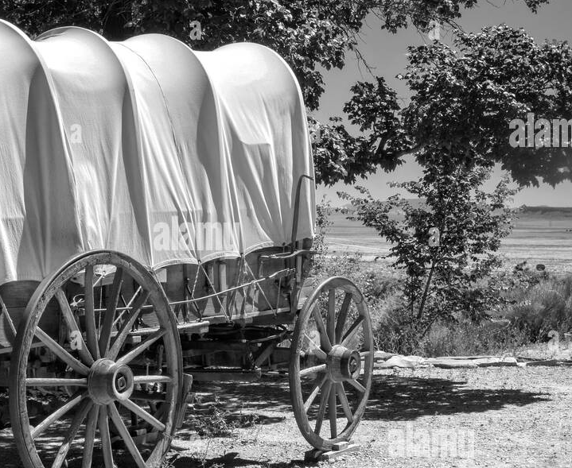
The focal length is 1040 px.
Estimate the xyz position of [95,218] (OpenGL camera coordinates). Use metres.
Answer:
(-1.20, 0.10, -6.53)

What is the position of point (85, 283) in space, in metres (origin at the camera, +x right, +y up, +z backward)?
(-1.20, -0.29, -6.17)

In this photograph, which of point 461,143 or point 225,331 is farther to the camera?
point 461,143

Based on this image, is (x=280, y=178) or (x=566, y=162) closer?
(x=280, y=178)

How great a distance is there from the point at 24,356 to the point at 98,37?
237 centimetres

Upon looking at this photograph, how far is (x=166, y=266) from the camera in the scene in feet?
23.4

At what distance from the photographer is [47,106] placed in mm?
6282

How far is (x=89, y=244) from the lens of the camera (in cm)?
643

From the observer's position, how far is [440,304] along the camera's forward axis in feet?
58.4

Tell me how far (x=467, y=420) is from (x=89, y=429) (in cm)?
562

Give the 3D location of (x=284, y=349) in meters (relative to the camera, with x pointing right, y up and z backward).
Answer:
(-0.01, -0.96, -8.72)

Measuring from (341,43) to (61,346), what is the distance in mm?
6350

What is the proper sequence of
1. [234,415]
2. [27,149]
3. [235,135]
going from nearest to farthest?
[27,149] < [235,135] < [234,415]

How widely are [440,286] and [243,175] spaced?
1018 centimetres

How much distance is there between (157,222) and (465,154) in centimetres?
608

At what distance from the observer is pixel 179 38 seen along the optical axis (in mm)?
10431

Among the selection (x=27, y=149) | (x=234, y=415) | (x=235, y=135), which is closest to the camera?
(x=27, y=149)

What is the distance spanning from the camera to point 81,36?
7025 millimetres

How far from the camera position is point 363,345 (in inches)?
370

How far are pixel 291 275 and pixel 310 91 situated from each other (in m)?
3.40

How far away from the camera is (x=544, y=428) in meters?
10.4

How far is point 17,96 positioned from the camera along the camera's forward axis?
20.2 feet

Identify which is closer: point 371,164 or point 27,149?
point 27,149
